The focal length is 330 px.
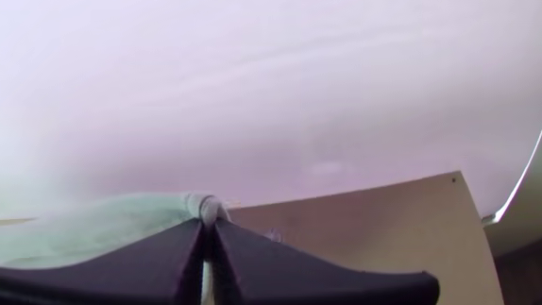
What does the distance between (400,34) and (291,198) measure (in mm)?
347

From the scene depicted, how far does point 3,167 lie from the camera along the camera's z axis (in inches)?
21.36

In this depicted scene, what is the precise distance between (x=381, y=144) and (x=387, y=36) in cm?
18.7

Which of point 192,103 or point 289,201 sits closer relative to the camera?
point 192,103

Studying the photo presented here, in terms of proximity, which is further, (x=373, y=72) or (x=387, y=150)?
(x=387, y=150)

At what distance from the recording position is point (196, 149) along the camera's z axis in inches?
20.33

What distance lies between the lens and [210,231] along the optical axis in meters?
0.10

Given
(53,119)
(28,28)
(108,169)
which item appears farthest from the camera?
(108,169)

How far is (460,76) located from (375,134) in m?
0.17

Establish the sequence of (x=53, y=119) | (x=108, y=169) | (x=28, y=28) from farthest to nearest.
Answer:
(x=108, y=169) → (x=53, y=119) → (x=28, y=28)

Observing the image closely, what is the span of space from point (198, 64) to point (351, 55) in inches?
8.07

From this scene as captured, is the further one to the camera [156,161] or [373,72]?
[156,161]

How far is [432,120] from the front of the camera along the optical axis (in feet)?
1.61

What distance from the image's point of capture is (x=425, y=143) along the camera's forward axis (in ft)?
1.70

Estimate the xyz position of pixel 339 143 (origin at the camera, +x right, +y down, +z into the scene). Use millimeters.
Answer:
(110, -14, 514)

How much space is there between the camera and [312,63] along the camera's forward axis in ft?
1.37

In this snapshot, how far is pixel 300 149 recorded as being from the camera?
0.52m

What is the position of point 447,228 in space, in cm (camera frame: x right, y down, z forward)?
(28.2, 11.9, 44.9)

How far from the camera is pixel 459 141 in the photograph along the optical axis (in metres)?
0.52

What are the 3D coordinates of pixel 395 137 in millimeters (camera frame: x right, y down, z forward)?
(207, -23, 510)

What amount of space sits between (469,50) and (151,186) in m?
0.60

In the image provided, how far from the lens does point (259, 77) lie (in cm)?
43.0

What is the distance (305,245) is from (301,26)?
0.32m
